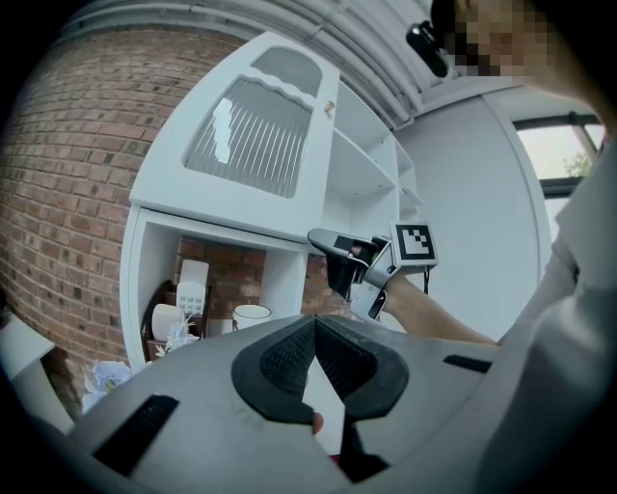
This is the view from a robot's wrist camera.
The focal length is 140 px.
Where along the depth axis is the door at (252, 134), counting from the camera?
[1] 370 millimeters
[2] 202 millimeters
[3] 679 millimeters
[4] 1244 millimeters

[2] 202 millimeters

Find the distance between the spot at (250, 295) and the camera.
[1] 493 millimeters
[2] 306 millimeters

[1] 493 millimeters

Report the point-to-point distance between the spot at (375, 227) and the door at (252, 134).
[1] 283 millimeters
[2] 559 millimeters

[2] 559 millimeters

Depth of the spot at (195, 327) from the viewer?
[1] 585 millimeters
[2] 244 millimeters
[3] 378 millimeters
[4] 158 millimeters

[4] 158 millimeters

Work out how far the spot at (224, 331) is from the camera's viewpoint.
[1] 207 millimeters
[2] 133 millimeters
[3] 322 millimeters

[3] 322 millimeters

